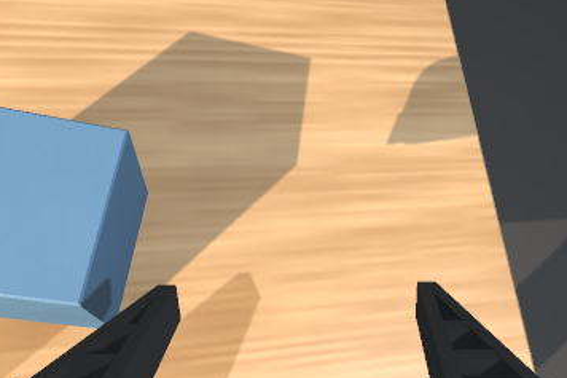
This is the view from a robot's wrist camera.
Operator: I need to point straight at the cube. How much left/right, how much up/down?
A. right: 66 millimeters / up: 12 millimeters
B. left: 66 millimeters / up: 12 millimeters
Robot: B
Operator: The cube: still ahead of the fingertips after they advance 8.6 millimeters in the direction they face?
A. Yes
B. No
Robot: A
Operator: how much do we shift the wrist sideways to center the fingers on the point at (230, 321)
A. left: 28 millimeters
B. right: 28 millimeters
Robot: A
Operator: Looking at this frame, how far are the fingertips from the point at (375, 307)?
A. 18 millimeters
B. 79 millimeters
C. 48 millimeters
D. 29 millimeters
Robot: B
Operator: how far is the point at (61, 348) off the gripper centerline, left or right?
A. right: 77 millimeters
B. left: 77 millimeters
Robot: B
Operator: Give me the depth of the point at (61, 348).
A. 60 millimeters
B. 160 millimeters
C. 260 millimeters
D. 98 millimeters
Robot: B
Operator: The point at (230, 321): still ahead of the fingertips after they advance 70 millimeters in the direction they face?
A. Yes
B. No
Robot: B
